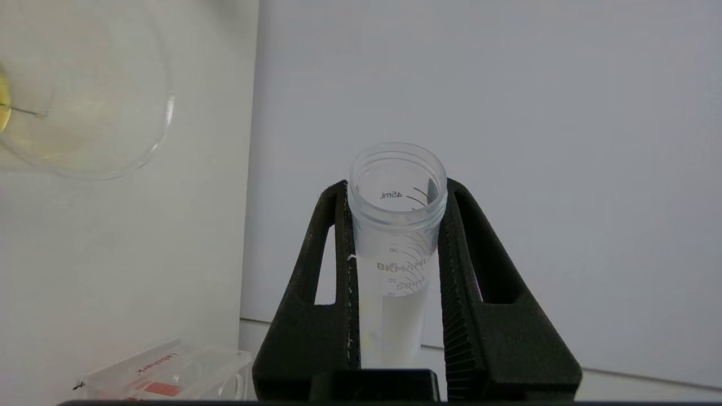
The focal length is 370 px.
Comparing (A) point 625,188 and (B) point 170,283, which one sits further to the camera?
(A) point 625,188

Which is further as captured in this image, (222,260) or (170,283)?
(222,260)

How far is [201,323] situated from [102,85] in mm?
214

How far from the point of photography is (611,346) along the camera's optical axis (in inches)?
12.76

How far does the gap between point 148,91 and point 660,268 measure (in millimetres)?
445

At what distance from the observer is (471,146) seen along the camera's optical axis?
0.359 m

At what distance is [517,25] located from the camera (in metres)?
0.351

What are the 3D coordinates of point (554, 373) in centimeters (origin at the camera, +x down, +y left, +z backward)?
(4.1, -4.7, -9.0)

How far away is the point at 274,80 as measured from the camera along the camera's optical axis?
41.8 centimetres

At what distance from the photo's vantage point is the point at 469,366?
9.9 cm

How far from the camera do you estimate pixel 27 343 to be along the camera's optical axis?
20.3cm

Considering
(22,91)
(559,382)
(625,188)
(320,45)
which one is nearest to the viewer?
(559,382)

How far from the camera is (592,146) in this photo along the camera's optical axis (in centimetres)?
33.2

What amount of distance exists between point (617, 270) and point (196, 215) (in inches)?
14.95

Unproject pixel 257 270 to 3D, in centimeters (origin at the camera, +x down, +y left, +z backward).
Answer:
(7.2, 12.1, -41.7)

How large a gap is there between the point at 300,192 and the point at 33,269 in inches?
9.36

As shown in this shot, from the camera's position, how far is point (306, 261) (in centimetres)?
13.0
